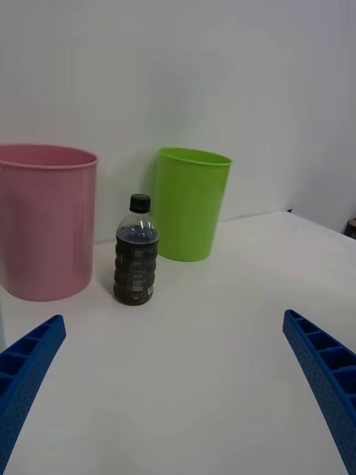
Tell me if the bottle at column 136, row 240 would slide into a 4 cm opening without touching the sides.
no

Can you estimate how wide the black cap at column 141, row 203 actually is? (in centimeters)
Around 3.0 cm across.

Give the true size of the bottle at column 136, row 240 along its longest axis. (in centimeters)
Around 18.5 cm, longest side.

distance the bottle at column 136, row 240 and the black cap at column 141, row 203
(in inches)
Somewhere around 2.2 in.

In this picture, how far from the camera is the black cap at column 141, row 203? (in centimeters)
Somewhere near 43.2 cm.

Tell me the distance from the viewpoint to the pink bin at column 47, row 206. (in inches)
It's about 15.9 in away.

